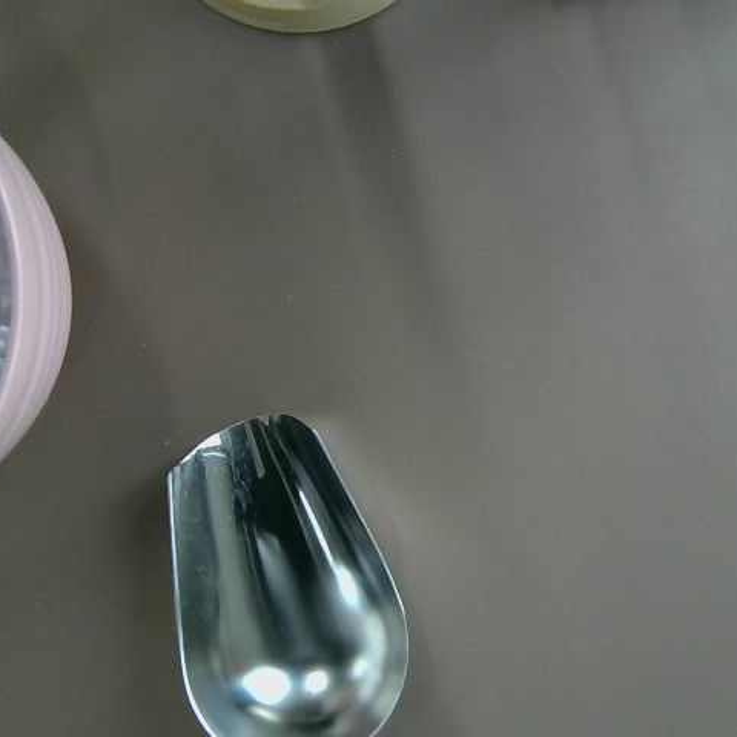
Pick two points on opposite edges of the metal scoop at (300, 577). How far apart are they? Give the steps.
Real span ≈ 9.3 cm
Edge pixels: (176, 586), (387, 572)
Span in pixels = √((387 - 176)² + (586 - 572)²) = 211 px
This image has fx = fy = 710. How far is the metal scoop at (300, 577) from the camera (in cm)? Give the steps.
Distance = focal length · real span / span in pixels = 710 · 9.3 / 211 = 31.3 cm
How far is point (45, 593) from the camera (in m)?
0.337
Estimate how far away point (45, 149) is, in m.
0.330
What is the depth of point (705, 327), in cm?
33.4
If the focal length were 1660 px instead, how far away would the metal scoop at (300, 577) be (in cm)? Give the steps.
Distance = focal length · real span / span in pixels = 1660 · 9.3 / 211 = 73.2 cm
